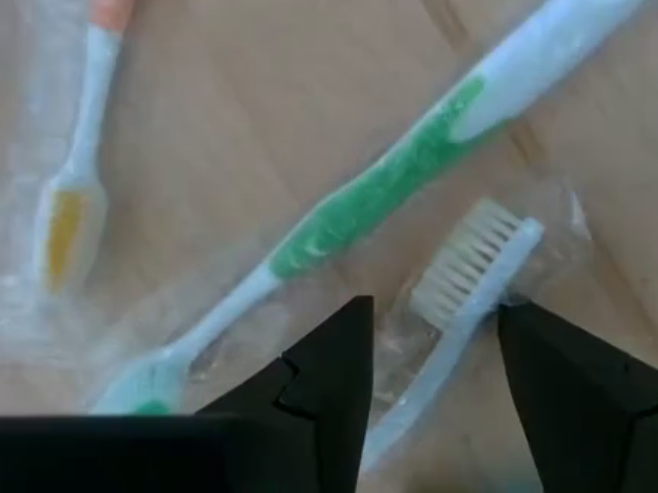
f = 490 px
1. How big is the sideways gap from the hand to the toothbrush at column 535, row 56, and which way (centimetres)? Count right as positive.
1.8
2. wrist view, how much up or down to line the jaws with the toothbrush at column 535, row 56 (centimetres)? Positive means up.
5.4
